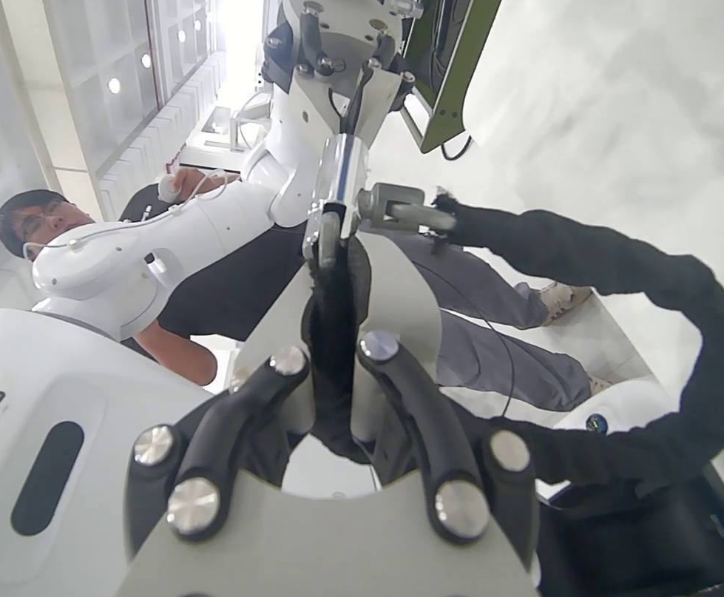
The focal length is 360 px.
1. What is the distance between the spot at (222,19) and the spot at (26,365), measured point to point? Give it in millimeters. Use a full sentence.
As the crow flies, the spot at (222,19) to the spot at (26,365) is 7421 millimeters.
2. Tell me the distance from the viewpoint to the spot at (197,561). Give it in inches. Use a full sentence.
The distance between the lens and the spot at (197,561) is 2.1 inches.
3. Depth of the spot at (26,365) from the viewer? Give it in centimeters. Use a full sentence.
From where the picture was taken, the spot at (26,365) is about 23.3 centimeters away.
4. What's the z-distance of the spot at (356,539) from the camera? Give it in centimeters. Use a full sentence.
The distance from the camera to the spot at (356,539) is 5.8 centimeters.
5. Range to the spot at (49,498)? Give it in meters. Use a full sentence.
The spot at (49,498) lies at roughly 0.208 meters from the camera.
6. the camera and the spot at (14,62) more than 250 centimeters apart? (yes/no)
Yes
